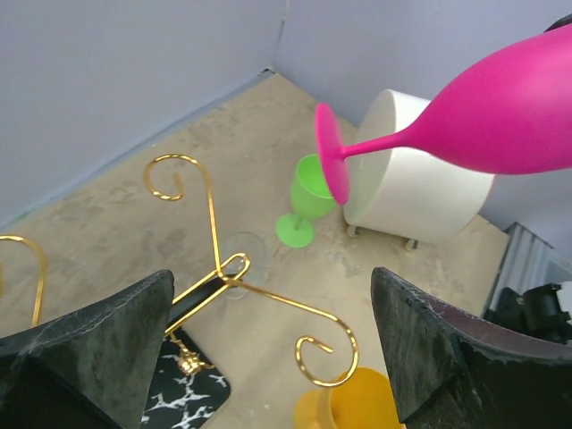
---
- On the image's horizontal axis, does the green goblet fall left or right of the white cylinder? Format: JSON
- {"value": "left"}
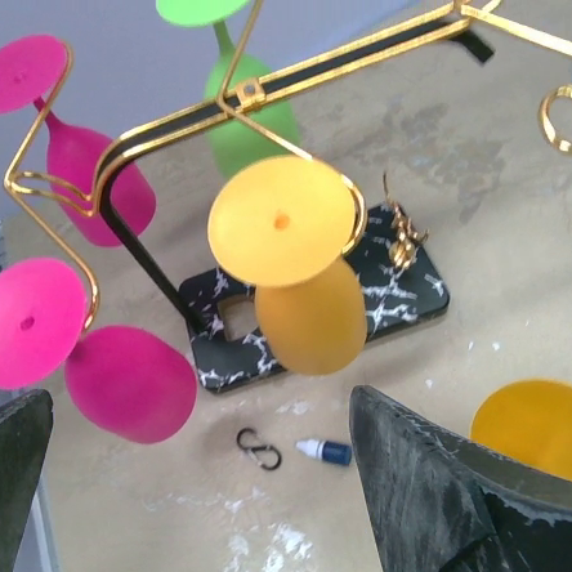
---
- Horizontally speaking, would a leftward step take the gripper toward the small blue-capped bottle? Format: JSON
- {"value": false}
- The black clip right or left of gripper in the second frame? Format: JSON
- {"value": "right"}
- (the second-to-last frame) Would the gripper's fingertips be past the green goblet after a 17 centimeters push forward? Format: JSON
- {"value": false}
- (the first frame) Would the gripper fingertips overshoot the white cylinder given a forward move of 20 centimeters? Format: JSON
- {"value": false}
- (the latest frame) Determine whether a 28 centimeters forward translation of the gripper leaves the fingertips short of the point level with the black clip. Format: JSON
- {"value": false}
